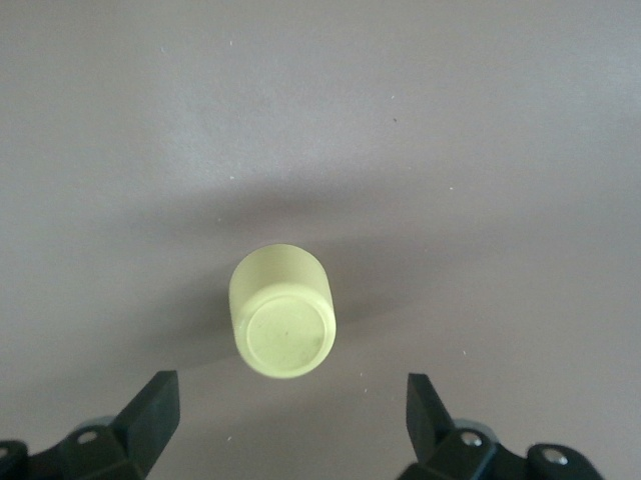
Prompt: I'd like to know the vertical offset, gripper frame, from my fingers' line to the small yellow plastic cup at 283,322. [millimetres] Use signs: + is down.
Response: -10

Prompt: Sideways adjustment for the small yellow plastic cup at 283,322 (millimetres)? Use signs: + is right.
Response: -10

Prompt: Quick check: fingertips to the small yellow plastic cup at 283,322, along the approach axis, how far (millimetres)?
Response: 48

